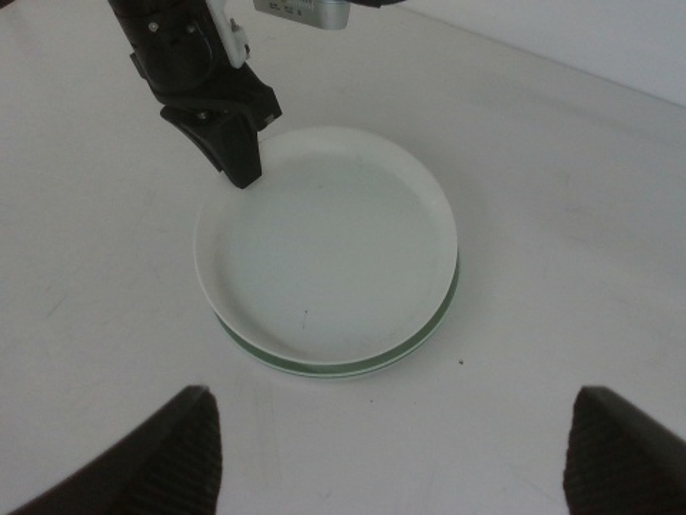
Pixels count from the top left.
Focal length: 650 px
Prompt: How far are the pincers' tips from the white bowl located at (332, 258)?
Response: 38.2 cm

